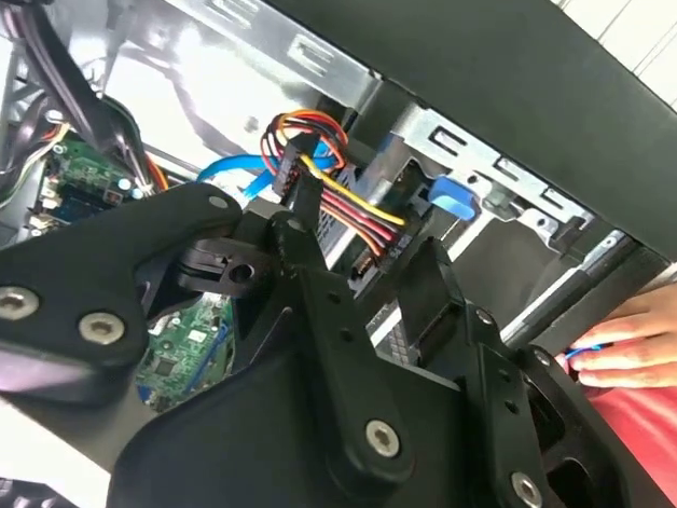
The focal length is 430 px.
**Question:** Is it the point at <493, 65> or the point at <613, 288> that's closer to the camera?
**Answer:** point at <493, 65>

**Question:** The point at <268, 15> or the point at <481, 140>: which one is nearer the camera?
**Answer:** point at <268, 15>

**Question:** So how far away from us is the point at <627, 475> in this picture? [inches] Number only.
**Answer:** 3.4

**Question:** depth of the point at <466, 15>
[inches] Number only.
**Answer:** 4.1

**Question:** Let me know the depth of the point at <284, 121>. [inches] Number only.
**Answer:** 6.4

